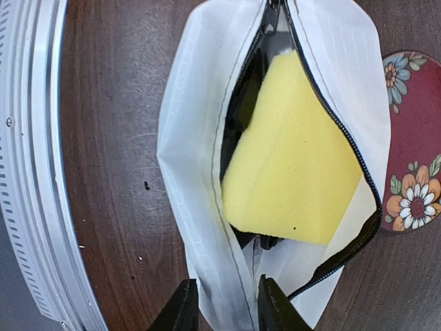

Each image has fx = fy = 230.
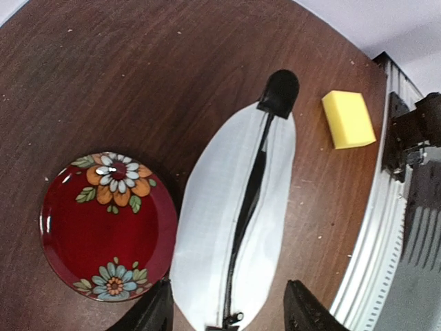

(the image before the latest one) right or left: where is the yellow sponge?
right
